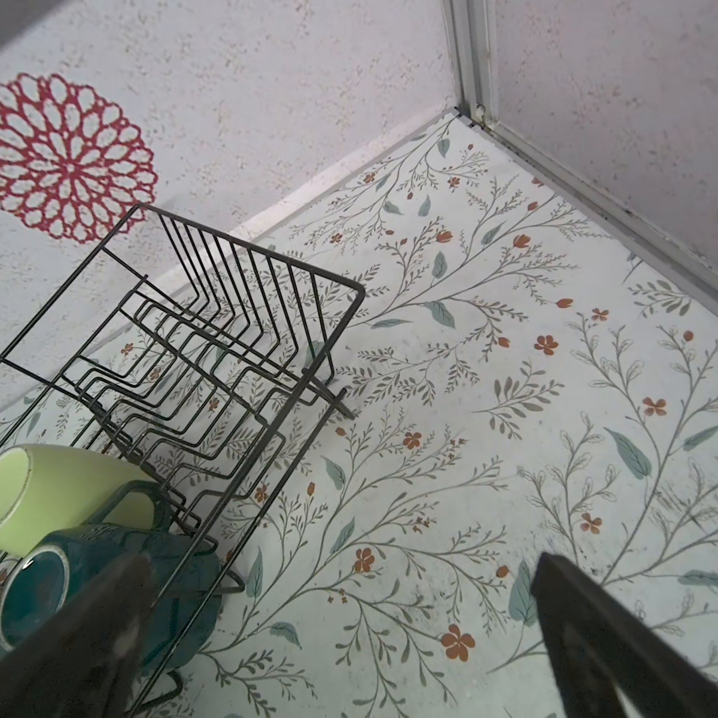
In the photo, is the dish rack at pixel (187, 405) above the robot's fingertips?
Yes
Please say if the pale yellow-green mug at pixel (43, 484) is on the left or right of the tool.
Left
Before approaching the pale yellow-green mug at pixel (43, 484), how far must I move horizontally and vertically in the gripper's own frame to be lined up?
204 millimetres left / 114 millimetres down
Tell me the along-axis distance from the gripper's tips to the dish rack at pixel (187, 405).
301 millimetres
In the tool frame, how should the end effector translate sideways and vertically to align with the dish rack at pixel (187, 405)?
166 millimetres left / 159 millimetres down
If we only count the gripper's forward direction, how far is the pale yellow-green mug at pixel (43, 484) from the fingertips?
146 millimetres
